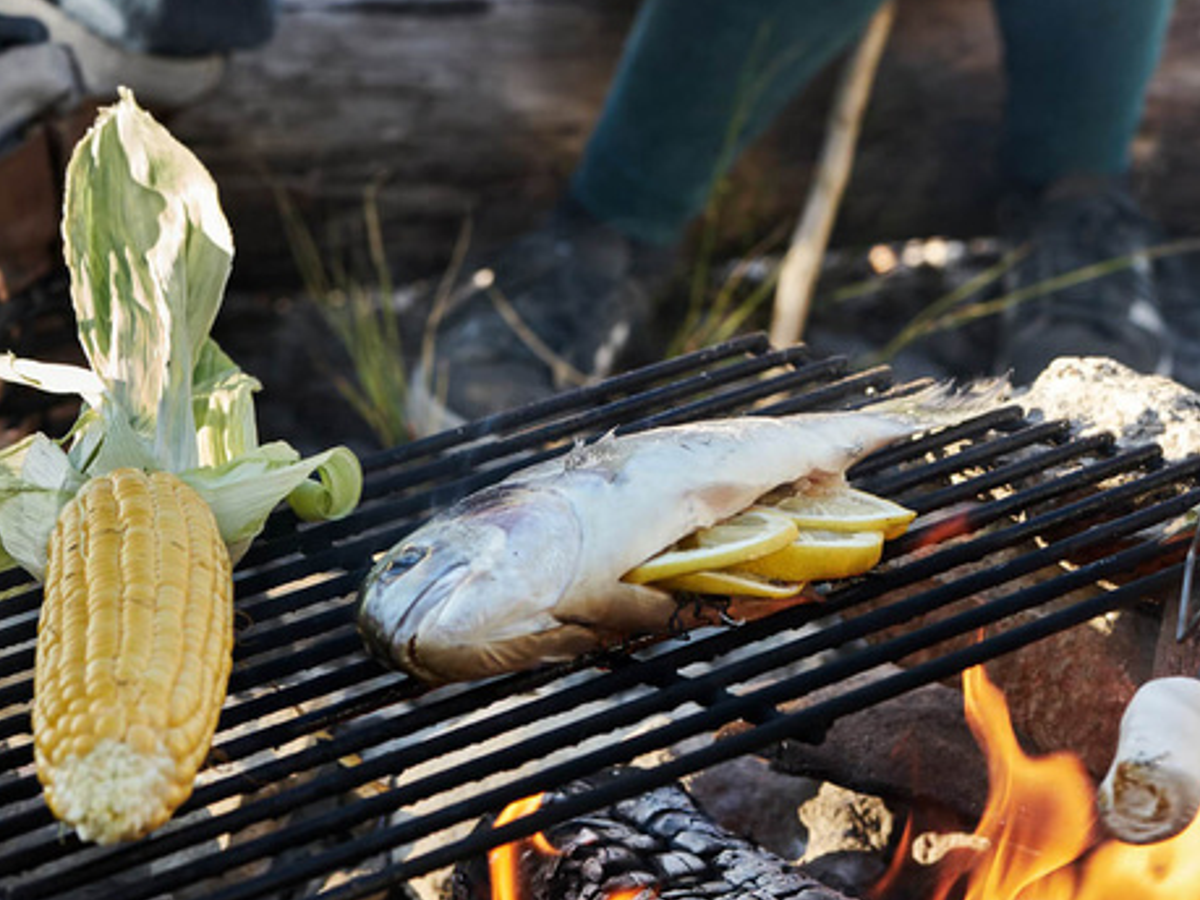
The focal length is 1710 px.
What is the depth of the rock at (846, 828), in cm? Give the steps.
Edges: (798, 818), (894, 818)
True size ≈ 14.1 cm
Size in pixels = 894 - 798 = 96 px
Depth = focal length * true size / size in pixels = 1710 * 14.1 / 96 = 251.2 cm
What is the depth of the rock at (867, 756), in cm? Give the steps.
Edges: (783, 709), (987, 768)
True size ≈ 29.7 cm
Size in pixels = sqrt((987 - 783)^2 + (768 - 709)^2) = 212 px
Depth = focal length * true size / size in pixels = 1710 * 29.7 / 212 = 239.6 cm
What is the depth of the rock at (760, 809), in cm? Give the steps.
Edges: (686, 782), (807, 833)
True size ≈ 19.5 cm
Size in pixels = sqrt((807 - 686)^2 + (833 - 782)^2) = 131 px
Depth = focal length * true size / size in pixels = 1710 * 19.5 / 131 = 254.5 cm
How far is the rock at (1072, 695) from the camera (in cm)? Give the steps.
Edges: (1098, 617), (1098, 782)
True size ≈ 21.6 cm
Size in pixels = 782 - 617 = 165 px
Depth = focal length * true size / size in pixels = 1710 * 21.6 / 165 = 223.9 cm
